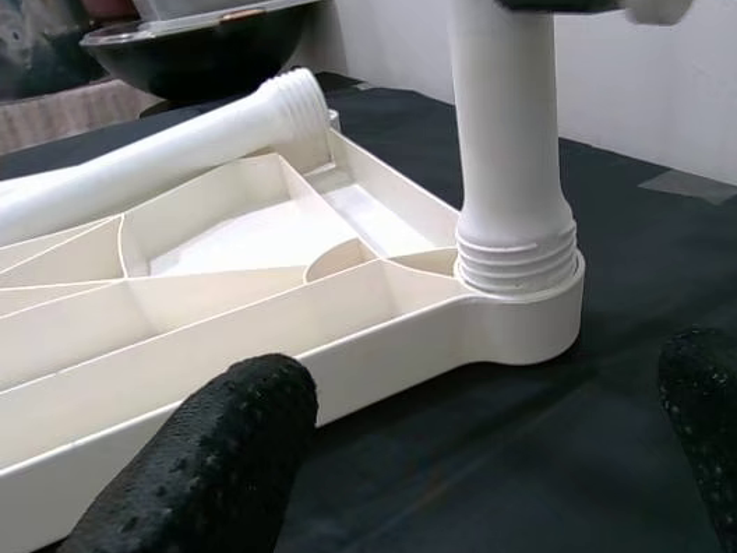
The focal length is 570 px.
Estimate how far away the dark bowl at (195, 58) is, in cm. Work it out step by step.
Real size ≈ 25.8 cm
Endpoints: (106, 69), (295, 47)
Size in the image = sqrt((295 - 106)^2 + (69 - 47)^2) = 190 px
Depth = focal length * real size / size in the image = 570 * 25.8 / 190 = 77.4 cm
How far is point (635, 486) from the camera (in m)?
0.186
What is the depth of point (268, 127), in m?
0.414
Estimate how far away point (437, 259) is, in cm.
26.6
